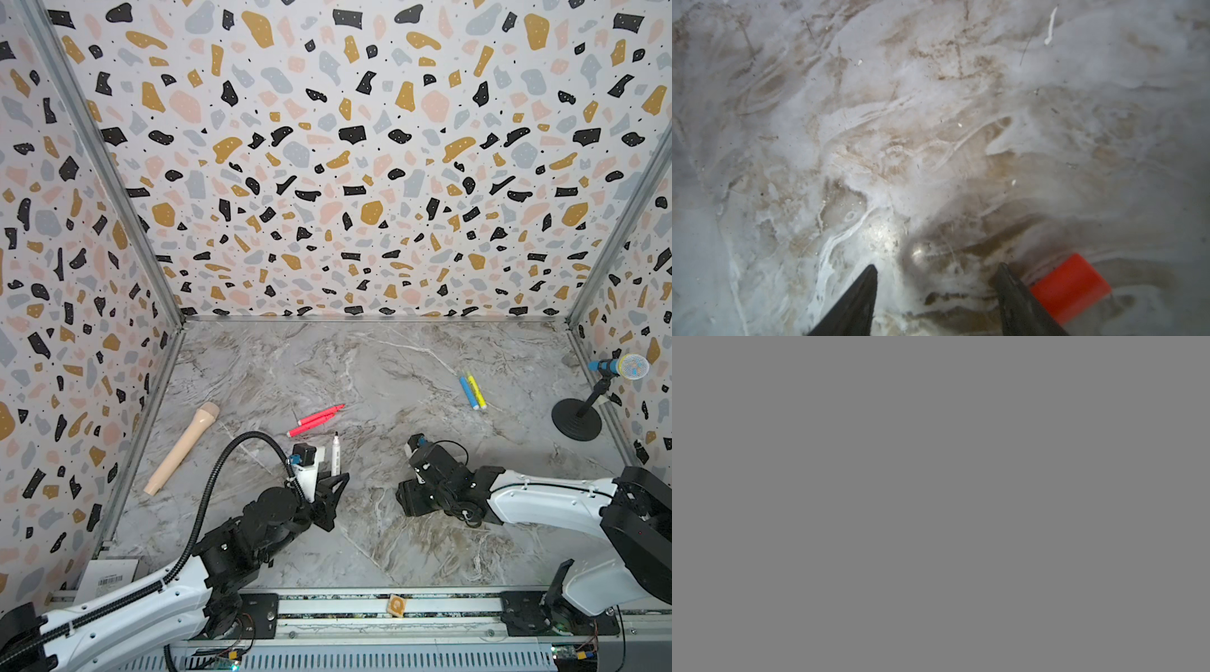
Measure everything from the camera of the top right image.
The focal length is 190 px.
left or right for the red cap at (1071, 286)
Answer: Right
